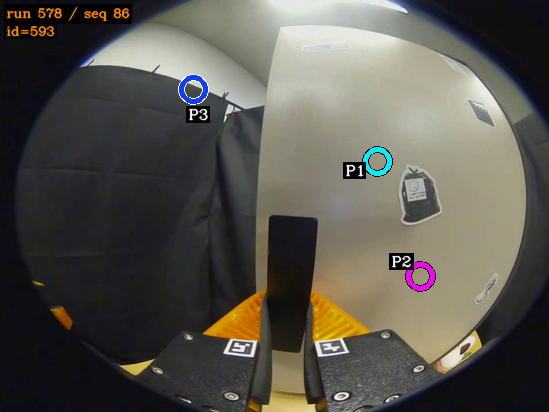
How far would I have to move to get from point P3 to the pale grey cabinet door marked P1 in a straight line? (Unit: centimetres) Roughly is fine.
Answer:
Looks like 83 centimeters.
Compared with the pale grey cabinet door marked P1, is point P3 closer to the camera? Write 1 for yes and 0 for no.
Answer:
0
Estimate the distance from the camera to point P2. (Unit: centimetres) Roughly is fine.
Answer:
It's about 11 centimeters away.
